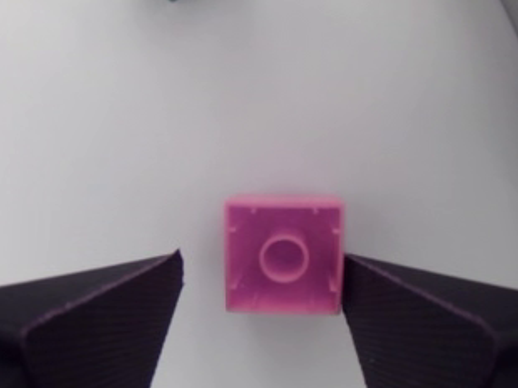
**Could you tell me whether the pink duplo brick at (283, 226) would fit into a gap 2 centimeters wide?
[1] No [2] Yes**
1

